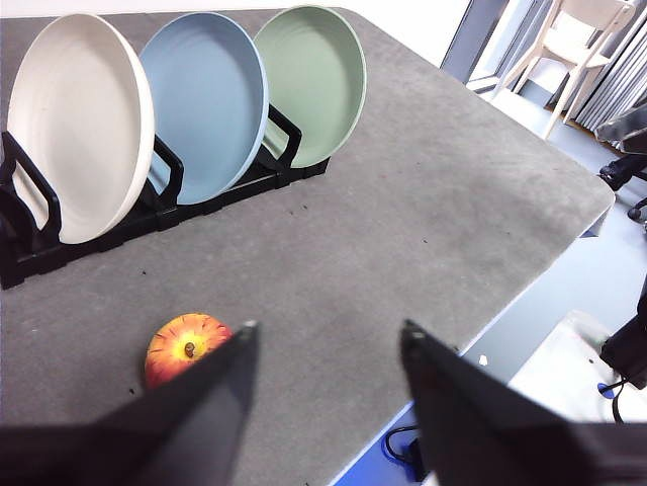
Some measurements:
How far is the rack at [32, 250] laterally from where the fingertips are?
Answer: Left: 0.261m.
How far away along the pointing direction is the rack from the gripper fingertips?
Answer: ~0.262m.
